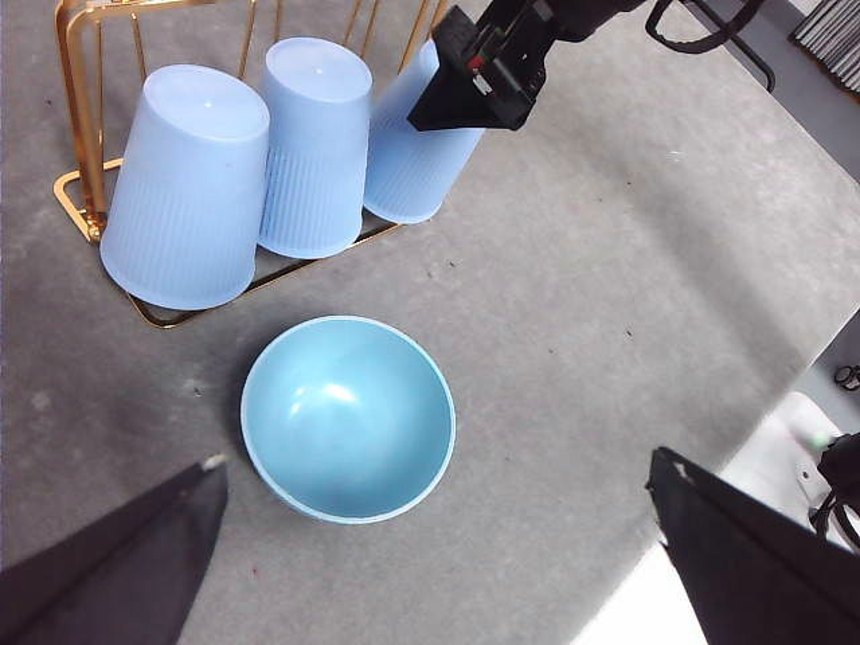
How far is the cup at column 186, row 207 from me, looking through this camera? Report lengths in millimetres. Somewhere near 294 mm.
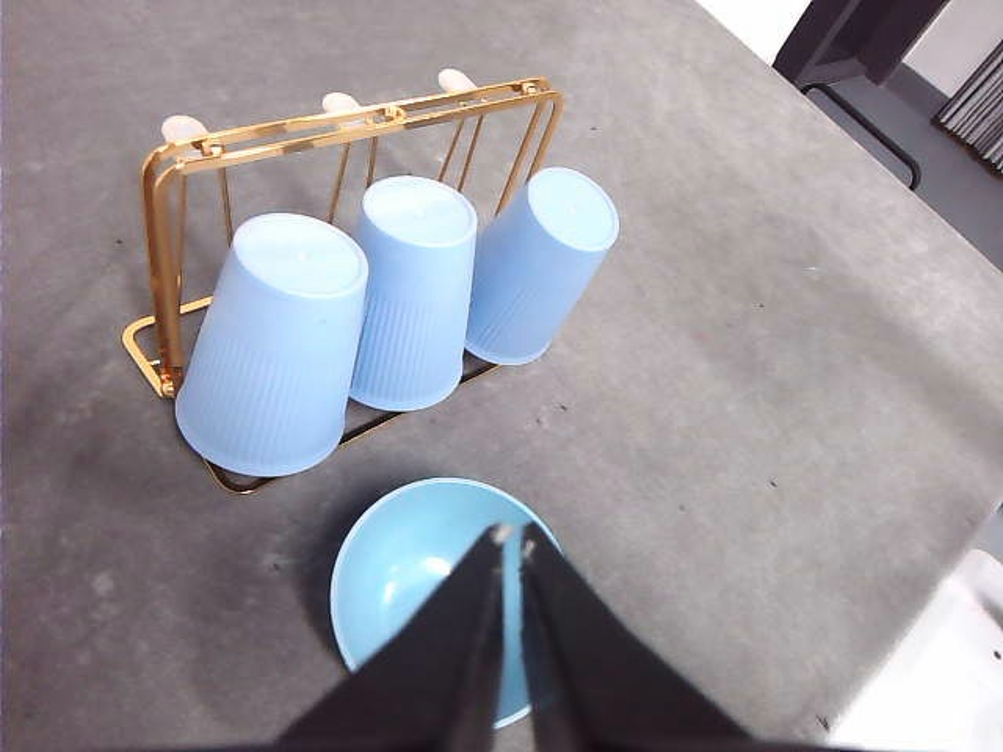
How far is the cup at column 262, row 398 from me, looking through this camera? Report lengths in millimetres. Somewhere near 317 mm.
